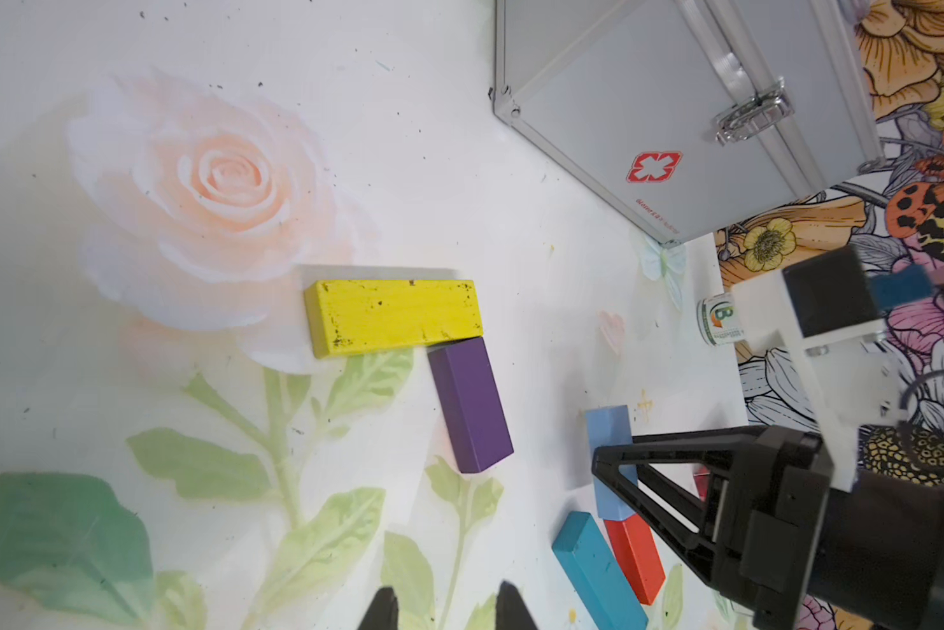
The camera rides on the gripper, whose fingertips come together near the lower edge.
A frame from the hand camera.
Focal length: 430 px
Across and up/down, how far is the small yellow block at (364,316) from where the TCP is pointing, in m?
Left: 0.037m and up: 0.024m.
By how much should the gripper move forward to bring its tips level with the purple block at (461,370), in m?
0.129m.
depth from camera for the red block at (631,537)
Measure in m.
0.289m.
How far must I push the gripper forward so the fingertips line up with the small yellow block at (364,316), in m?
0.111m.
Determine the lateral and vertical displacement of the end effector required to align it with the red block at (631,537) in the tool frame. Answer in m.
Right: 0.122m and down: 0.137m.
